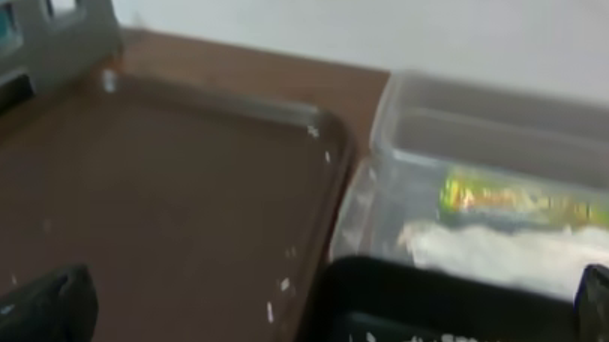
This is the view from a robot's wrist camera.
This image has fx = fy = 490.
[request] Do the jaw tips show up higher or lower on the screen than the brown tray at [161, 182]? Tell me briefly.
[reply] In the 2D image, the jaw tips appear lower than the brown tray at [161, 182].
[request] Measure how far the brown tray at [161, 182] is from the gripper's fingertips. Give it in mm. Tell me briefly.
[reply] The brown tray at [161, 182] is 316 millimetres away.
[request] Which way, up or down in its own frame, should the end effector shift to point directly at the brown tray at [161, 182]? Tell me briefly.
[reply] The gripper should go down.
